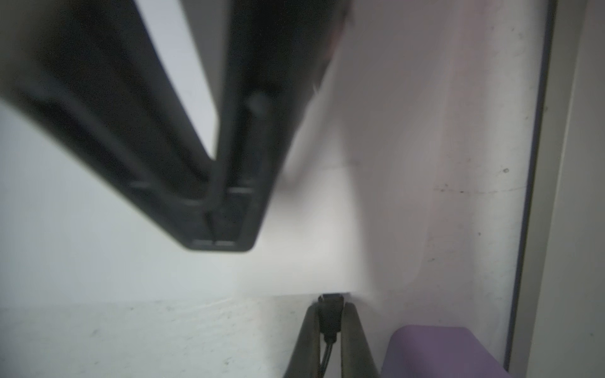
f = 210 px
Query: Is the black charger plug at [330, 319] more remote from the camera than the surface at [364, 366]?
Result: yes
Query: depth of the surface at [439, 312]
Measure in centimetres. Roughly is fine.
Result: 10 centimetres
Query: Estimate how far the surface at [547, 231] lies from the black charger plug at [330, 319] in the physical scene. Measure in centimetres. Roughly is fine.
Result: 11 centimetres
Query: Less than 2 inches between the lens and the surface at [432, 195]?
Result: no
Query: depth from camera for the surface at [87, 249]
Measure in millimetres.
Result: 70 millimetres
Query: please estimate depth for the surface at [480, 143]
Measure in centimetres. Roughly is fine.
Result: 9 centimetres
